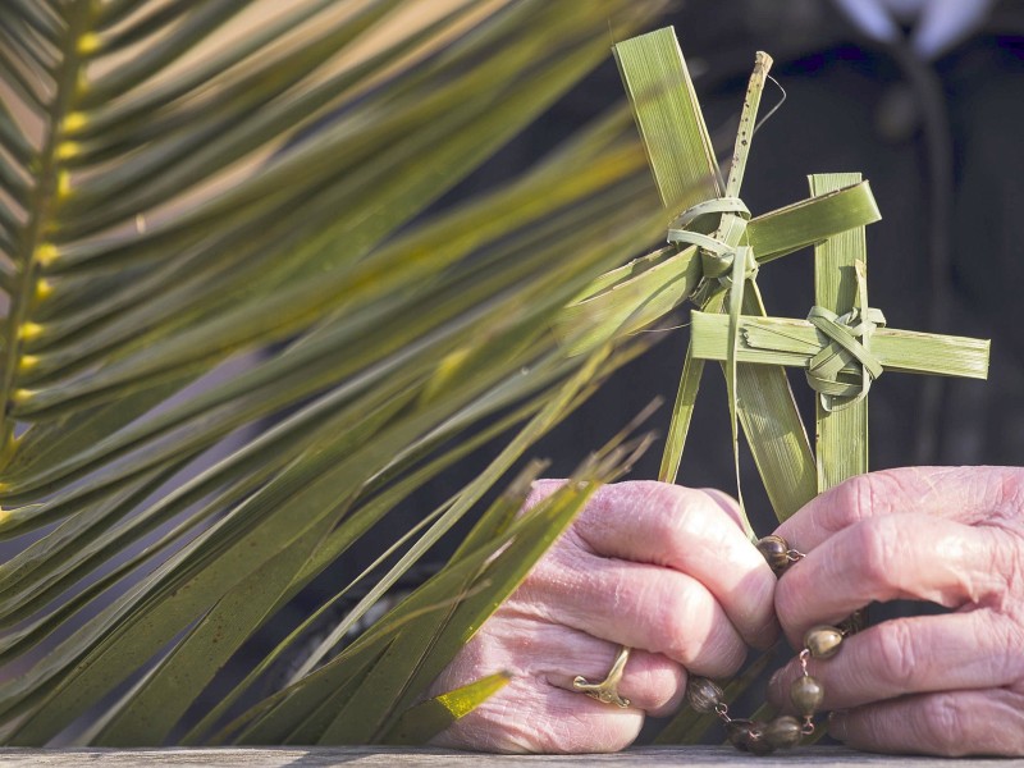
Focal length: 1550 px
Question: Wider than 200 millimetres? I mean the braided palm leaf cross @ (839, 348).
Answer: no

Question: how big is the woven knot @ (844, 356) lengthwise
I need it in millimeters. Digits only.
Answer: 27

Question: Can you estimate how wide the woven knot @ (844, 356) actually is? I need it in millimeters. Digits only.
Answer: 16

